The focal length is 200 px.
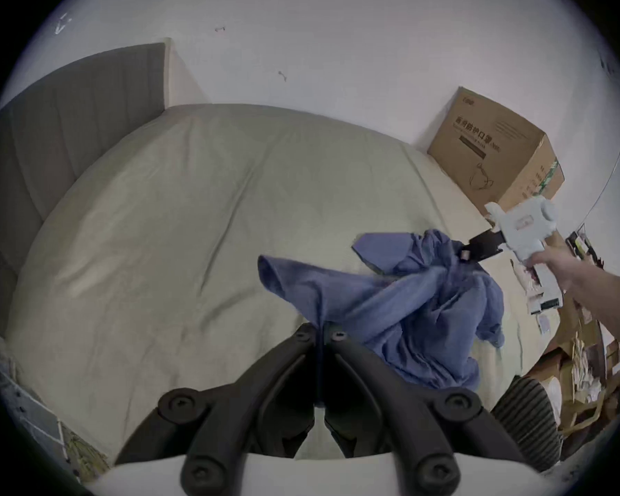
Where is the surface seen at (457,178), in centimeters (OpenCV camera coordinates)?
(75.9, -35.8, 78.2)

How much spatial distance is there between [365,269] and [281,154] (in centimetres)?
36.0

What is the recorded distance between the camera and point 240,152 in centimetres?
43.4

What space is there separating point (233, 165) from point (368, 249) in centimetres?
33.4

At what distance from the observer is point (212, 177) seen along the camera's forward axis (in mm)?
351

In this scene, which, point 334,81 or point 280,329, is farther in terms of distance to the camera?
point 334,81

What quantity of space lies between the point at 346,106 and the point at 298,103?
0.24 m

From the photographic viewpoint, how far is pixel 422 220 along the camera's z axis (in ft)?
1.41

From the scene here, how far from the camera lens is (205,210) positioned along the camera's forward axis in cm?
29.4

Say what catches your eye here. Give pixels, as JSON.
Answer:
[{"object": "cardboard box", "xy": [489, 157]}]

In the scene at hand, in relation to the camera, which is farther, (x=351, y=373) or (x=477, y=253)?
(x=477, y=253)

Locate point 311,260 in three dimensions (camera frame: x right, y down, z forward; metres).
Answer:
(0.002, 0.019, 0.283)

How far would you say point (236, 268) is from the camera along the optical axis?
9.72 inches

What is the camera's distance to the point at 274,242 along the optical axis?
0.29m

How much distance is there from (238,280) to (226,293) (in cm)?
2.3

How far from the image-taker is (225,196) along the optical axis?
1.065 ft

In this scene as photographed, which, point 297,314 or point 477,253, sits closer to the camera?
point 297,314

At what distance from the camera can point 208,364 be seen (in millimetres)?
168
